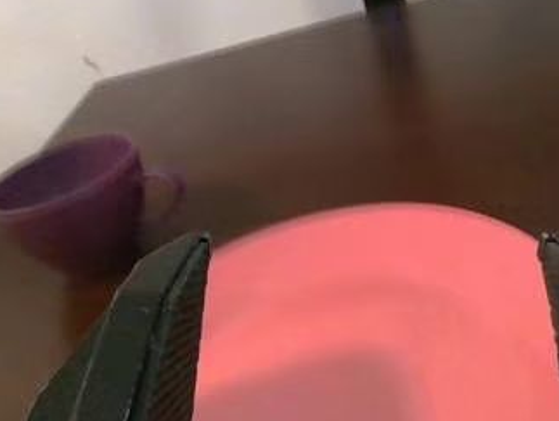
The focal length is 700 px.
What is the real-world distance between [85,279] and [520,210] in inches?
9.53

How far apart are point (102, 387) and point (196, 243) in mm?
30

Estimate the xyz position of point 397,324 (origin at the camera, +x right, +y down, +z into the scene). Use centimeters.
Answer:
(4.6, 4.4, 27.7)

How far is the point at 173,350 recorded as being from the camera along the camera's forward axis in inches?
3.31

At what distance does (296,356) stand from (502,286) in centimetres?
8.5

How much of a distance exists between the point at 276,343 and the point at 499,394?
97mm

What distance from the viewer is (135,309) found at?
0.273ft

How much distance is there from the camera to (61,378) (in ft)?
0.256

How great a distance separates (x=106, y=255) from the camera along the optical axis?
1.311 feet

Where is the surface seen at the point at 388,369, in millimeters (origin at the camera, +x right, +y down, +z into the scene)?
(40, 58, 261)

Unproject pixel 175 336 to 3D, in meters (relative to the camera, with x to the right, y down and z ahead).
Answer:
(-0.012, 0.015, 0.084)

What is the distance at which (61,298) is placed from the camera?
399 mm

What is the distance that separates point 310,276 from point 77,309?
0.142 metres

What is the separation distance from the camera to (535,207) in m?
0.330

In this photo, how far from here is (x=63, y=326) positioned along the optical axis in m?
0.372

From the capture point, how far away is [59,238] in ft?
1.259

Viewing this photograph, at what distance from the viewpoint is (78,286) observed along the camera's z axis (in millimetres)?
406
